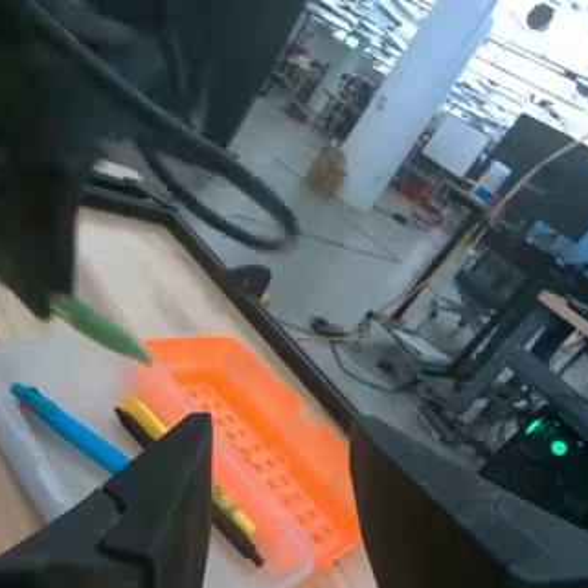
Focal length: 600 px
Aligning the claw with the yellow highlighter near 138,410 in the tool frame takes 3 inches to the left and 6 inches down.
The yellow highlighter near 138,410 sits 13 inches from the gripper's fingertips.
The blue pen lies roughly 11 inches from the fingertips.
